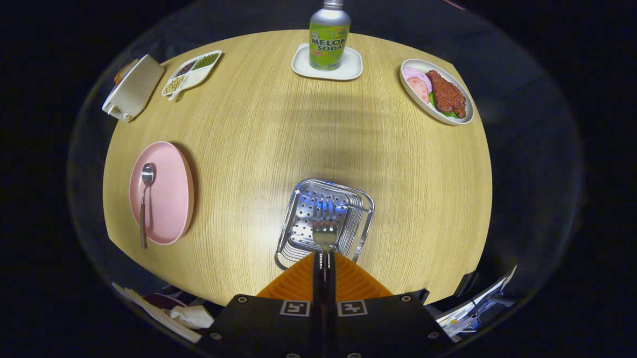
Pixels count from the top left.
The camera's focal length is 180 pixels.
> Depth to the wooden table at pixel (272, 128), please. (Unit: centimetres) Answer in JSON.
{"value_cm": 25.8}
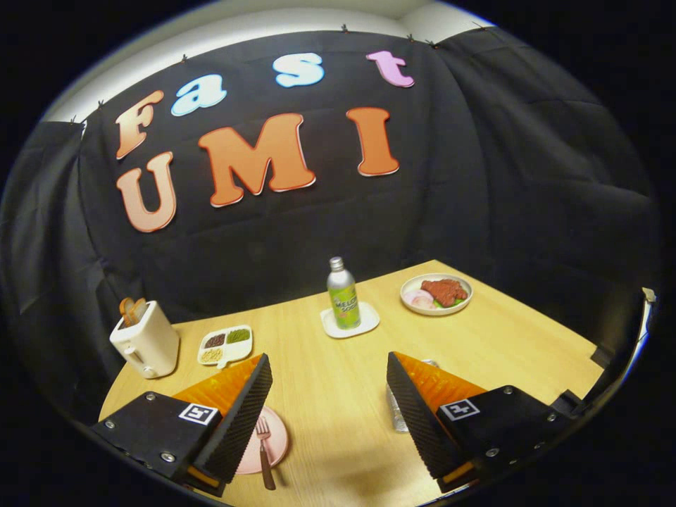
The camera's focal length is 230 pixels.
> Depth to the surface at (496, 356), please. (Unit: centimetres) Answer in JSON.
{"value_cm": 30.8}
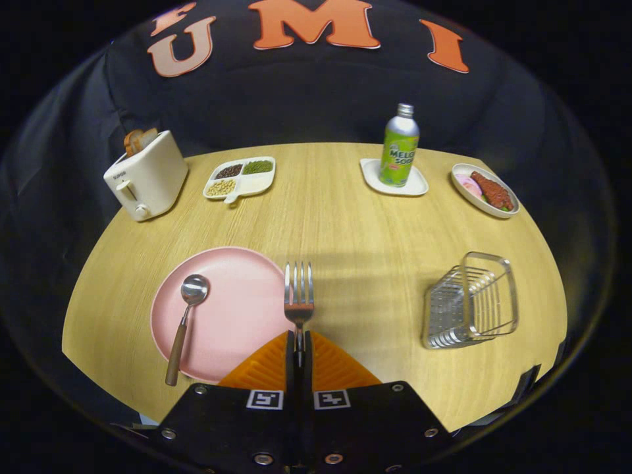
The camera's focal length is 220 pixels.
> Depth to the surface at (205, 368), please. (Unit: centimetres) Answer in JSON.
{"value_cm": 17.9}
